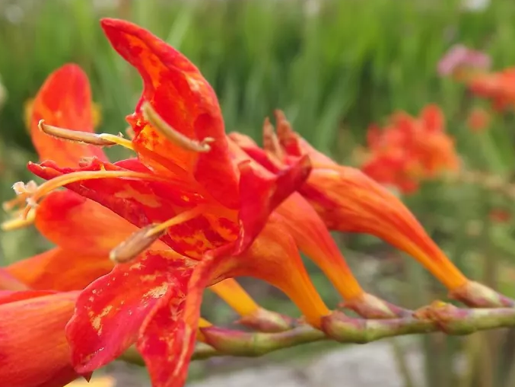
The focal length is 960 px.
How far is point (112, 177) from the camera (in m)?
0.14
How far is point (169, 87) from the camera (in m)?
0.14
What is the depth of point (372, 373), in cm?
76.6
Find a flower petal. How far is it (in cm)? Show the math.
Position in the image: (154, 206)
Edges: (31, 163), (236, 237)
Apparent span = sqrt((236 - 31)^2 + (237 - 163)^2) = 218 px
Actual span ≈ 3.2 cm
Depth = focal length * actual span / apparent span = 960 * 3.2 / 218 = 14.1 cm
